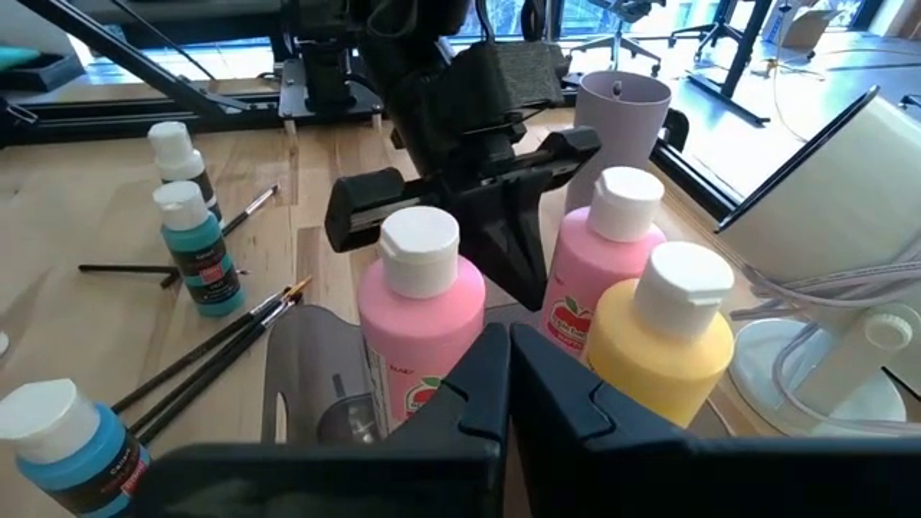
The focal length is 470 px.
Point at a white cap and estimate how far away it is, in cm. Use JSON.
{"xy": [49, 416], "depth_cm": 17.6}
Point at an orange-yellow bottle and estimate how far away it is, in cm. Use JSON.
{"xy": [659, 346], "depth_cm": 15.2}
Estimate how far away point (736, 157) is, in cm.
251.5
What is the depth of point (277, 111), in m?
0.577
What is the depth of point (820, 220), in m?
0.222
